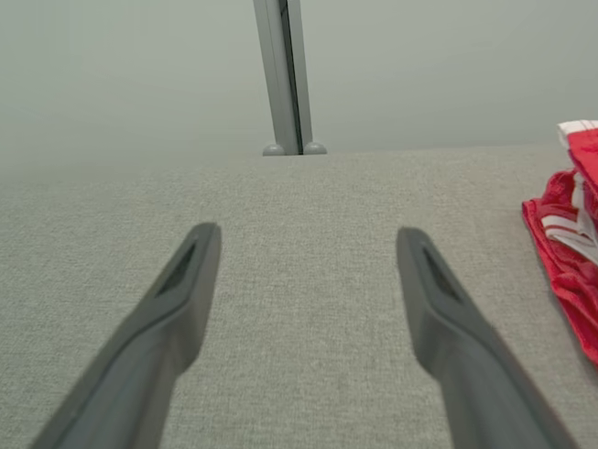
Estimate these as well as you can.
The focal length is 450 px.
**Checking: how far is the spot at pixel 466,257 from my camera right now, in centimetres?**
28.8 cm.

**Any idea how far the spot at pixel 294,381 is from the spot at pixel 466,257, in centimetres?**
13.9 cm.

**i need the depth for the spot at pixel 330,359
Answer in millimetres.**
234 mm.

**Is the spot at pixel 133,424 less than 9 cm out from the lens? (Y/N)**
Y.

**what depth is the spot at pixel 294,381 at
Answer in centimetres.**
22.6 cm.

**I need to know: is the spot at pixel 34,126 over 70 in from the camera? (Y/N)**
N.

